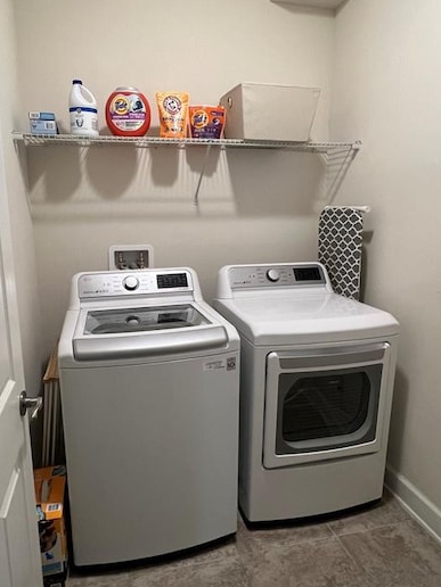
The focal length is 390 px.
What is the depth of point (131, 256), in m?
2.07
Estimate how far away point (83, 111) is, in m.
1.74
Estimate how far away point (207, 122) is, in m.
1.95
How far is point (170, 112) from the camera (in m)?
1.88
